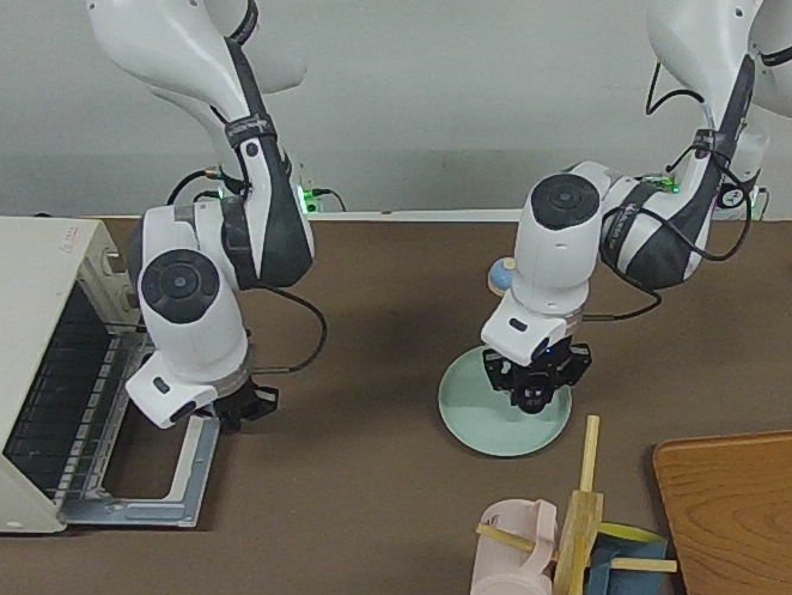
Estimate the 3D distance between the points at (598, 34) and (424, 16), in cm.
38.7
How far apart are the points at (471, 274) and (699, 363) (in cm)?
37.6
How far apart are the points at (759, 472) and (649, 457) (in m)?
0.143
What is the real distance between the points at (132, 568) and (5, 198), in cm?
150.5
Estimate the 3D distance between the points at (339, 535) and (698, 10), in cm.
71.9
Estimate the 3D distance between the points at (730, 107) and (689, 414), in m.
0.435
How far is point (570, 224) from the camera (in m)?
0.709
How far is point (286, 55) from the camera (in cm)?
109.9
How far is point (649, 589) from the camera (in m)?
0.689
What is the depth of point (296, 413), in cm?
102.0
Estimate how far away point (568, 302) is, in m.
0.792
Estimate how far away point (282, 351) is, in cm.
108.3
